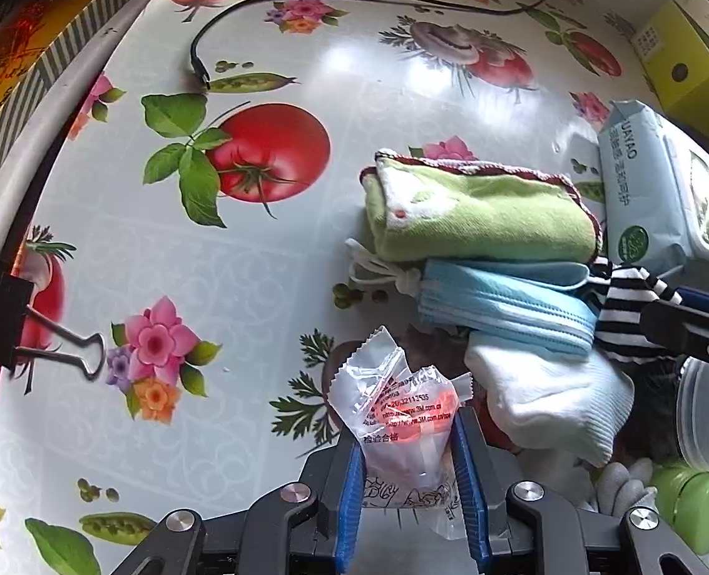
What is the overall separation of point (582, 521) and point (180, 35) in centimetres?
32.5

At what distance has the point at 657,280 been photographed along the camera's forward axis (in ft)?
0.459

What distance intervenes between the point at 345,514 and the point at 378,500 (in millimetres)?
47

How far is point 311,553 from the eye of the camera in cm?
6.3

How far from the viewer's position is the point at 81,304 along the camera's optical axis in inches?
6.41

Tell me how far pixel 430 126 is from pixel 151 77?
0.185 metres

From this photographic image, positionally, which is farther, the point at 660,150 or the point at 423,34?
the point at 423,34

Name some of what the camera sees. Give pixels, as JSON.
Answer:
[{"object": "clear packet", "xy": [403, 409]}]

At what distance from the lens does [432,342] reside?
0.180m

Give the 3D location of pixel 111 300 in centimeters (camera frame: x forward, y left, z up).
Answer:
(16.6, 12.3, -0.4)

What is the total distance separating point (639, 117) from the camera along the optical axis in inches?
7.45

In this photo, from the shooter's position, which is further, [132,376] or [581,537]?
[132,376]

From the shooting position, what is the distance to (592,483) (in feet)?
0.549

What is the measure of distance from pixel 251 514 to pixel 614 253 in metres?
0.234

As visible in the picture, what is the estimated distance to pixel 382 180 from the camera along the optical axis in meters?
0.158

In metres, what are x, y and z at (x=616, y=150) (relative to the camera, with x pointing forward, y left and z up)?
(0.208, -0.175, 0.100)

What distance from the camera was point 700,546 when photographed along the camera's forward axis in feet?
0.336

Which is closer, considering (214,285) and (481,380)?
(481,380)
